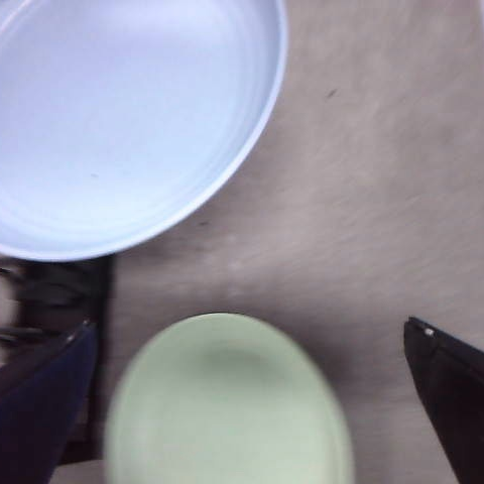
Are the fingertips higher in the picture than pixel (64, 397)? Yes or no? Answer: Yes
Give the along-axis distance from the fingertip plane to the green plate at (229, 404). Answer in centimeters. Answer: 18.3 centimeters
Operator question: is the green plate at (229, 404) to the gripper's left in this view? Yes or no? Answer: Yes
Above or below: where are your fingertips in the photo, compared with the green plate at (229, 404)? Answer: Above
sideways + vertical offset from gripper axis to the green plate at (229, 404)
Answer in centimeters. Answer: Left by 1.8 centimeters, down by 17.8 centimeters
